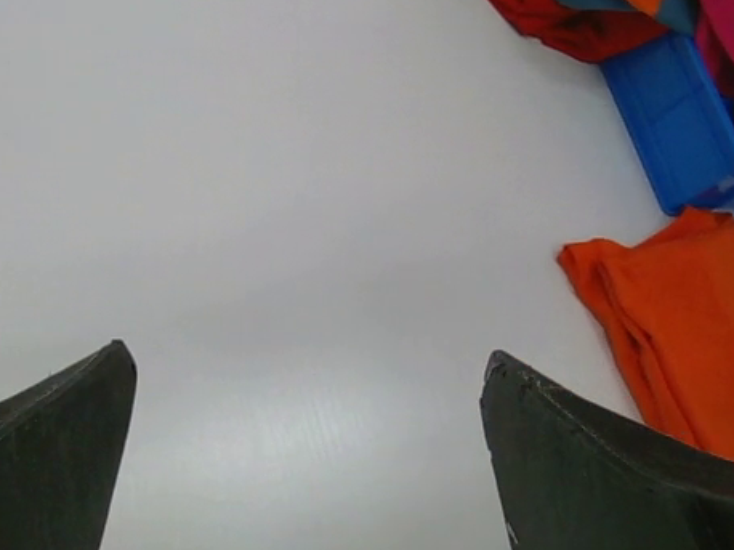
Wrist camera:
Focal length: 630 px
> L/R offset to the folded orange t-shirt at (707, 353) from the tips?
1) 11.6 inches right
2) 11.6 inches left
1)
> How far is the folded orange t-shirt at (707, 353) beyond where the jaws currently end, along the gripper axis?
1) 3.7 inches
2) 6.9 inches
2)
